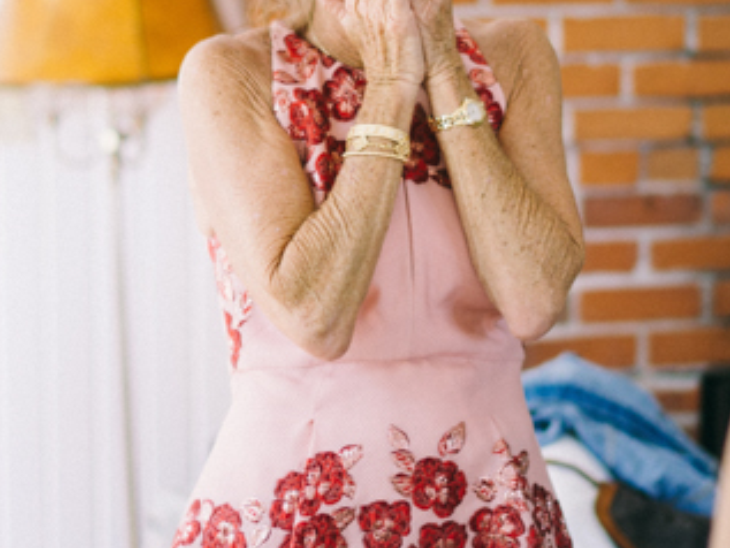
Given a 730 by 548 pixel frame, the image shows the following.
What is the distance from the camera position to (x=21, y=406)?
2.87m

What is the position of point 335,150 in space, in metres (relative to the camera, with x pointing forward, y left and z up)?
(1.57, 0.03, 0.12)

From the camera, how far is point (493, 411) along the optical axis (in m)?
1.55

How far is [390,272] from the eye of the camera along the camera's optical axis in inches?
60.9

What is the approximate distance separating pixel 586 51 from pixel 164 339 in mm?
923

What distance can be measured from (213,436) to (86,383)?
0.25 meters

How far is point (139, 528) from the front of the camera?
2.87 m

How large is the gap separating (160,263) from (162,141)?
0.73ft

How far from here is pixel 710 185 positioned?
294 centimetres

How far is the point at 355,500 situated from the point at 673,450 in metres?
1.27

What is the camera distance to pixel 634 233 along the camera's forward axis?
291cm

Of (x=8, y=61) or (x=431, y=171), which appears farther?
(x=8, y=61)

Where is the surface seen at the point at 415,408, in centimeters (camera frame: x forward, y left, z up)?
(153, -5, -13)

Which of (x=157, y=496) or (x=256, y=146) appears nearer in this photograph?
(x=256, y=146)

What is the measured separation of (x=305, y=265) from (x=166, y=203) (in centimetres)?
146

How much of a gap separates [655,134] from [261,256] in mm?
1533

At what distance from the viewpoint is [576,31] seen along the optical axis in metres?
2.82

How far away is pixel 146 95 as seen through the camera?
9.41ft

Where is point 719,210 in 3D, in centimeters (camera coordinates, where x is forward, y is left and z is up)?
(295, -65, 12)

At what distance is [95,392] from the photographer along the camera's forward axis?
2898 millimetres

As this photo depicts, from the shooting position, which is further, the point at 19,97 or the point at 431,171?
the point at 19,97
